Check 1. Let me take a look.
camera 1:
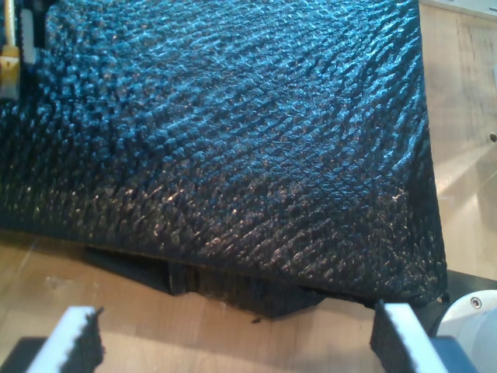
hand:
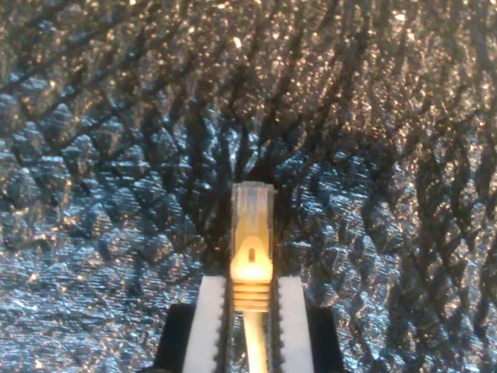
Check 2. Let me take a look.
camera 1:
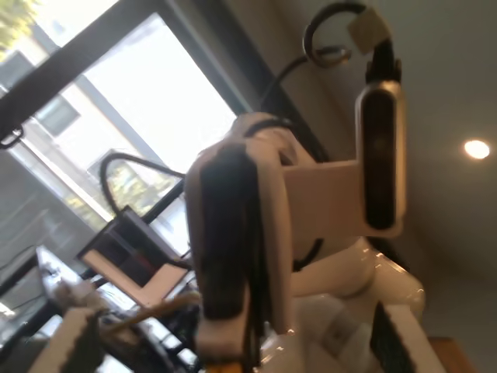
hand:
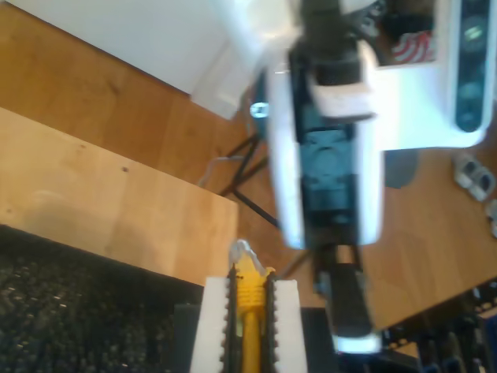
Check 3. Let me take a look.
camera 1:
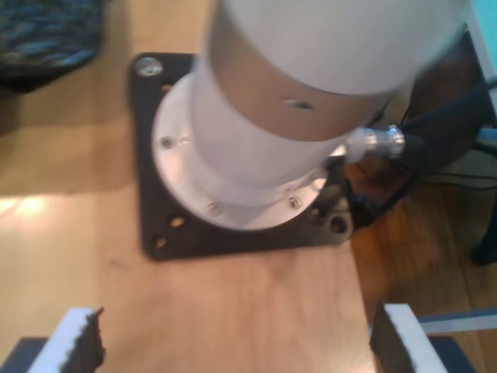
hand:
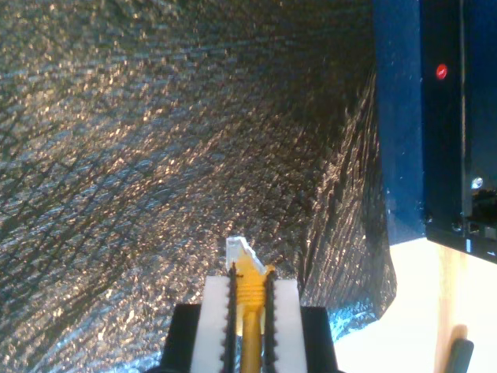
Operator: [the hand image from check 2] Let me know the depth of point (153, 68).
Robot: ~192.9 cm.
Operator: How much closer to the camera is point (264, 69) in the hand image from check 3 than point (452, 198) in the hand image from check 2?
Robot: 250.8 cm.
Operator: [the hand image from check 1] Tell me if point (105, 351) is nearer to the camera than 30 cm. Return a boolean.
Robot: True
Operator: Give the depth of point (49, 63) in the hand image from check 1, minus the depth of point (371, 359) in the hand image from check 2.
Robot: -51.6 cm.
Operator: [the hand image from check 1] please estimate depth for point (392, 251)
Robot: ~15.2 cm.
